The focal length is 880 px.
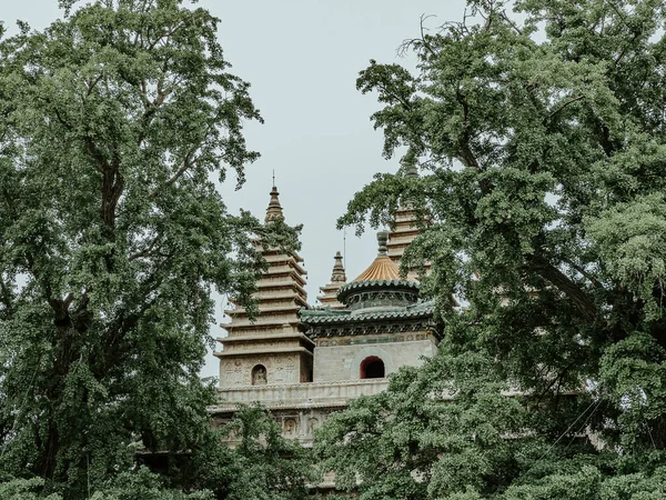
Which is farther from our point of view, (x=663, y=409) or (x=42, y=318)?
(x=42, y=318)

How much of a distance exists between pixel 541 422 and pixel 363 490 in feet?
11.4

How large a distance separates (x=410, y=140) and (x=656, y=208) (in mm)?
4941

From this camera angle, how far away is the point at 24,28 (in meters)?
16.6

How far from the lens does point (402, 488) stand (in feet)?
45.8

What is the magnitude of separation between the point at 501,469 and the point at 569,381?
2912 millimetres

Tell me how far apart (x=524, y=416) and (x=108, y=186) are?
8.32 m

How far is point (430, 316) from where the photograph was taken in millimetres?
27141

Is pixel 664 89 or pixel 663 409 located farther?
pixel 664 89

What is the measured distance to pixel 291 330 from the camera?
1183 inches

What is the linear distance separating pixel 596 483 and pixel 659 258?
3406 millimetres

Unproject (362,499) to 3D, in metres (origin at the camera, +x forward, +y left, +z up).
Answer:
(13.85, -0.46, -3.91)

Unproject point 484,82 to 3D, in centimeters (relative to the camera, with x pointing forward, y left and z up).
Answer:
(1455, -250, 275)

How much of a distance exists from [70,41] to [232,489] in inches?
337

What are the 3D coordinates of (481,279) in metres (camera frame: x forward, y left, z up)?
(14.56, -2.44, -0.48)

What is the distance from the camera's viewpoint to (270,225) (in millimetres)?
18234

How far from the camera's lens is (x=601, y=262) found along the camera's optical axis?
572 inches

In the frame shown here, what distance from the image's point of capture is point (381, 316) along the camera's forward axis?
2736 cm

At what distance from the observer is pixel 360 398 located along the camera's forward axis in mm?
15281

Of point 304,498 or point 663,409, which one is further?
point 304,498

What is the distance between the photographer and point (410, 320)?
90.4 feet
